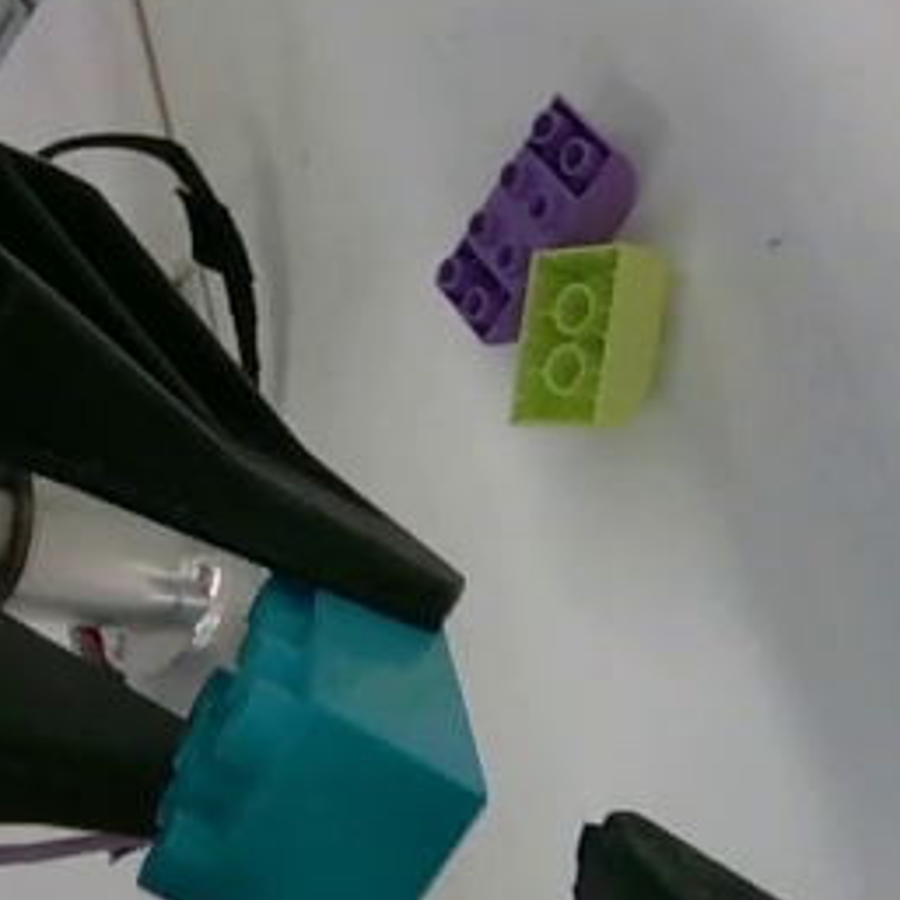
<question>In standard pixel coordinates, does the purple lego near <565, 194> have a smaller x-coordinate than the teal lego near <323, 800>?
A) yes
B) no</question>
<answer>B)</answer>
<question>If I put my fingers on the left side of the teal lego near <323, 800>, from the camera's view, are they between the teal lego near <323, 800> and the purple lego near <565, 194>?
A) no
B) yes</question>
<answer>A)</answer>
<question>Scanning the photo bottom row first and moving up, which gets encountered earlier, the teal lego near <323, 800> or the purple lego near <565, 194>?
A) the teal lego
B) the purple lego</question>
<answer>A)</answer>
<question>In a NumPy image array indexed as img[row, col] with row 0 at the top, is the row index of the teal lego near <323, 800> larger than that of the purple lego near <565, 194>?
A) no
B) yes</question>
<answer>B)</answer>
